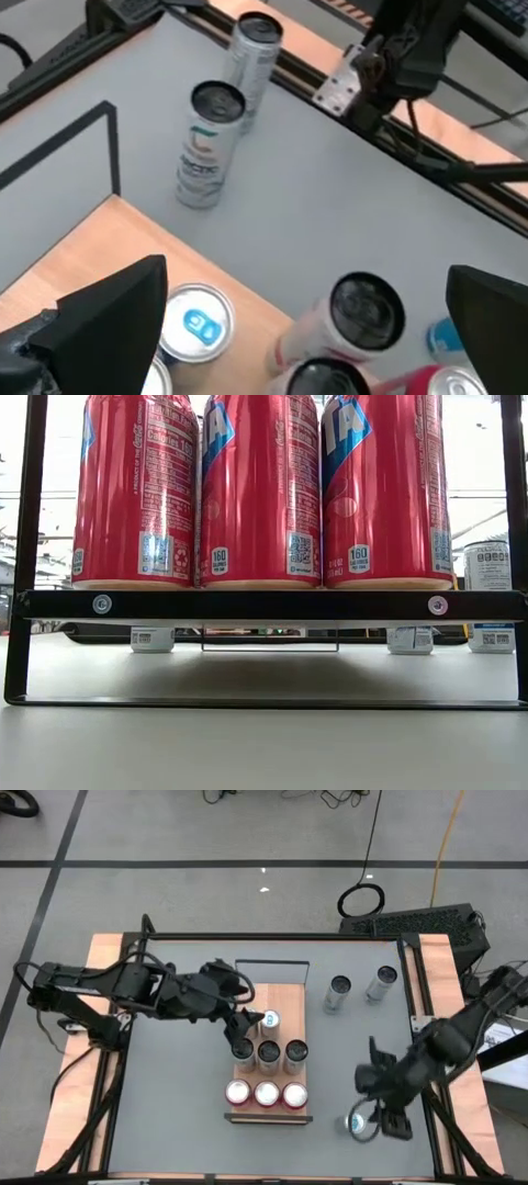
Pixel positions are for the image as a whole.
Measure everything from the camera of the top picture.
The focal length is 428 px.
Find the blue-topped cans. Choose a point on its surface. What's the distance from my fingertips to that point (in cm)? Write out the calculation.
Where the fingertips would meet: pixel (304, 279), depth: about 11.0 cm
Blue-topped cans: pixel (198, 327), depth: about 26.6 cm
Ahead = object depth - fingertip depth = 26.6 - 11.0 = 15.6 cm
Right of the fingertips: about -5.2 cm
Down from the fingertips: about 5.7 cm
Total distance = sqrt(ahead^2 + right^2 + down^2) = sqrt(15.6^2 + (-5.2)^2 + 5.7^2) = 17.4 cm
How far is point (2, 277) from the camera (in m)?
0.353
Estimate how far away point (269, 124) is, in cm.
61.6
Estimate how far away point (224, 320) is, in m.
0.273
